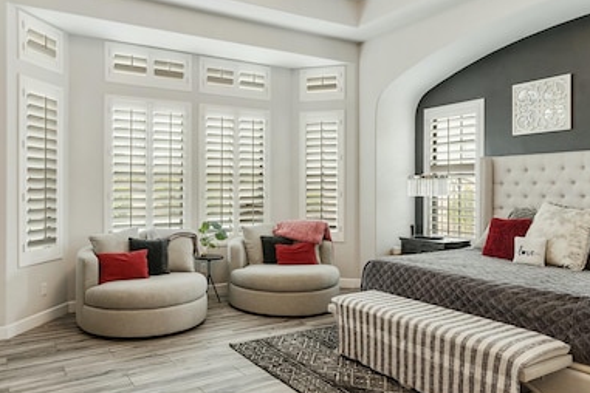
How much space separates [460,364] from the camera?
274 cm

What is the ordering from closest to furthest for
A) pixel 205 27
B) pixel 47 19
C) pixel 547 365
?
pixel 547 365
pixel 47 19
pixel 205 27

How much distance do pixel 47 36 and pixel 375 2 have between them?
11.3 feet

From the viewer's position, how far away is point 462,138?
19.4ft

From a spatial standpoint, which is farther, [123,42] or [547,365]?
[123,42]

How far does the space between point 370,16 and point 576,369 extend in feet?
13.3

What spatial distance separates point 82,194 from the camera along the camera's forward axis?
4722 millimetres

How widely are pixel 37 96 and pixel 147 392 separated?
2.90 metres

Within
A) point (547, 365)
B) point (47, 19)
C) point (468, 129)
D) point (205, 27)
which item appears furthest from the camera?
point (468, 129)

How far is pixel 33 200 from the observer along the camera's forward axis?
13.3 ft

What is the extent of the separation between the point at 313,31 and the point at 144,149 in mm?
2392

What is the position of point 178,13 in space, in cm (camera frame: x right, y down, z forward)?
(-119, -185, 474)

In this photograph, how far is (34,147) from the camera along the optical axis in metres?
4.06

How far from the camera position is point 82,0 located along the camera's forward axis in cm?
416

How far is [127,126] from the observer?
197 inches

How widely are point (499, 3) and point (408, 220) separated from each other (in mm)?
2710

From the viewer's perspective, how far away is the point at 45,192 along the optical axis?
4.21 metres

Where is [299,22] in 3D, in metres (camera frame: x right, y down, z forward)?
(0.02, -1.90, 5.32)

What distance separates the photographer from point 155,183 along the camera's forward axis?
519 centimetres

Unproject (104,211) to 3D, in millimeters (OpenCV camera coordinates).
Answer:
(-2072, 158, 4851)

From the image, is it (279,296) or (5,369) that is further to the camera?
(279,296)

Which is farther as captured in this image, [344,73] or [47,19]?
[344,73]

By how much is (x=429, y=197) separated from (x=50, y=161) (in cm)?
443
